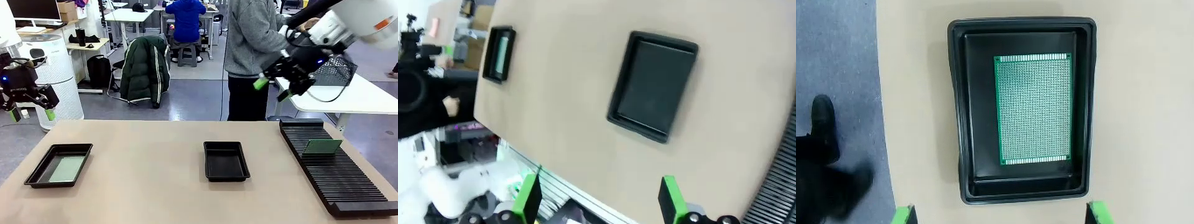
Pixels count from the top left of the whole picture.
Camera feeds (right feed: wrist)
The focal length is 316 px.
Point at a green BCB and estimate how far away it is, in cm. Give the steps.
Pixel: (1034, 108)
Edges: (1032, 54), (1038, 162)
Size in the image = √((1038 - 1032)² + (162 - 54)²) = 108 px
True size ≈ 11.8 cm
Depth = focal length · true size / size in the image = 316 · 11.8 / 108 = 34.5 cm
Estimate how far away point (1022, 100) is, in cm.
32.6
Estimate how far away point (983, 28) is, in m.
0.276
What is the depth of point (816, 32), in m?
1.091
